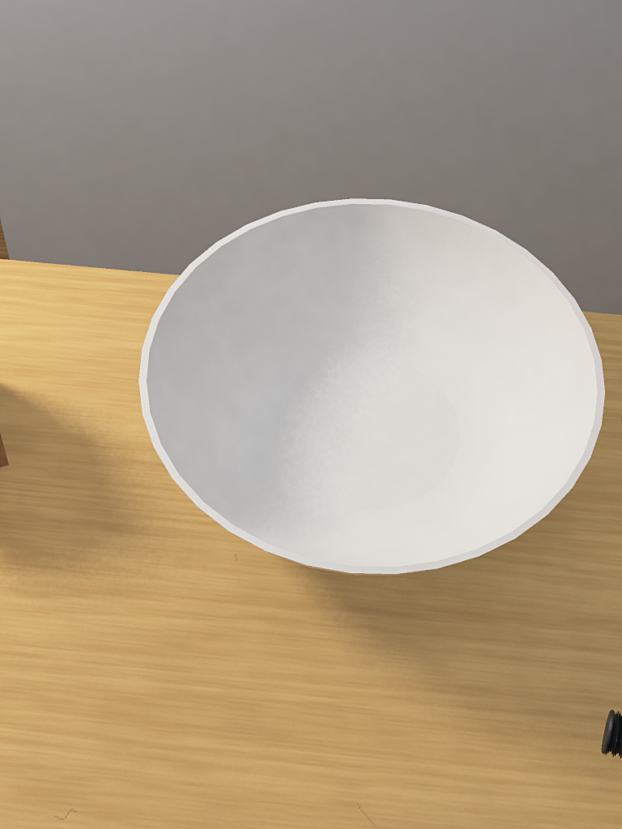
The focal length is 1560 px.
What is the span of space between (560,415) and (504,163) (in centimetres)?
52.5

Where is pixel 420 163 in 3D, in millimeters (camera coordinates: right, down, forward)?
(80, -182, 1136)

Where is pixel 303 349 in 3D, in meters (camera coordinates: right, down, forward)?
(-0.003, -0.028, 0.680)

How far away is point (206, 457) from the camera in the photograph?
2.070 ft

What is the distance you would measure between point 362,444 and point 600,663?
0.133 meters

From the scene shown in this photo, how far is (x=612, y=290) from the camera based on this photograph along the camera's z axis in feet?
4.027

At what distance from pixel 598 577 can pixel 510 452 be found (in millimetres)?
62

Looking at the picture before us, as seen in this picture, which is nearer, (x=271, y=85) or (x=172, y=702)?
(x=172, y=702)

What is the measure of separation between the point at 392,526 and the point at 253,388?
0.088 m

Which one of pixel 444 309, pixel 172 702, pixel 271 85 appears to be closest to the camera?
pixel 172 702

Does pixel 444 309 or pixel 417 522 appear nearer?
pixel 417 522

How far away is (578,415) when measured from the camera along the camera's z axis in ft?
2.048

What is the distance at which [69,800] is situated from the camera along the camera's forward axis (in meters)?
0.567

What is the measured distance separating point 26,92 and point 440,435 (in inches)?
22.87

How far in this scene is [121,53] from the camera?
107.9 cm

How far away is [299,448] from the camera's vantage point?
25.66 inches

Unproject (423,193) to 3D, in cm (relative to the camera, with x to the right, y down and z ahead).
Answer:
(8.3, -16.4, 116.1)

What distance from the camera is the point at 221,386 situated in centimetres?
65.8

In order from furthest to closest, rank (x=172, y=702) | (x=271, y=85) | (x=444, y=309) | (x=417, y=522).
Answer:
(x=271, y=85) → (x=444, y=309) → (x=417, y=522) → (x=172, y=702)

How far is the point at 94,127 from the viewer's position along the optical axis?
3.741 ft

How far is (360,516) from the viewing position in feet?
2.077

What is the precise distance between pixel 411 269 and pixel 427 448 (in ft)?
0.272
